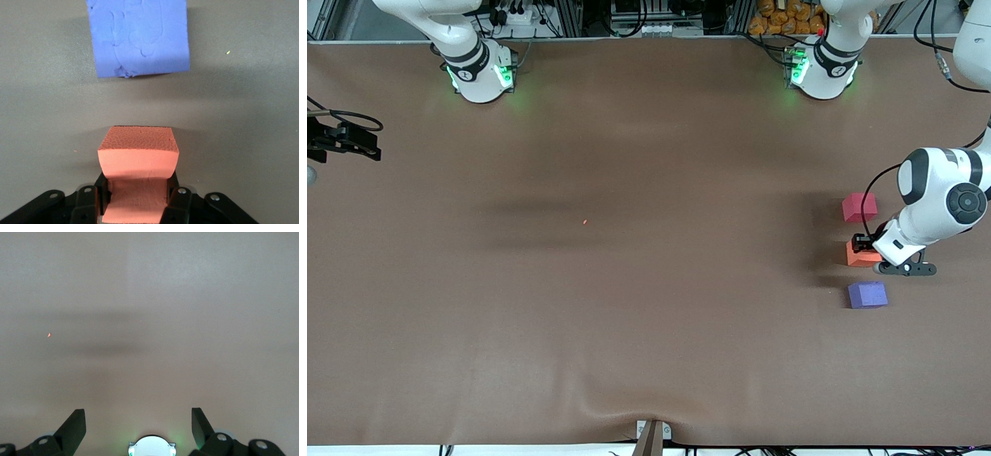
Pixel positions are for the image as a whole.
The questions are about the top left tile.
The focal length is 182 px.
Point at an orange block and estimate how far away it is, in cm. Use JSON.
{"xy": [139, 156], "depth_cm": 13.0}
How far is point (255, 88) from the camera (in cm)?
17.8
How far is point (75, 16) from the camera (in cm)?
16.4
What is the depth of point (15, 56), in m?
0.172
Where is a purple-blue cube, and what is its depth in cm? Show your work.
Location: (139, 37)
Edge pixels: (91, 39), (188, 34)
Size in pixels = √((188 − 91)² + (39 − 34)²) = 97 px
Real size ≈ 5.9 cm
Distance from the camera = focal length × real size ÷ size in pixels = 182 × 5.9 ÷ 97 = 11.1 cm
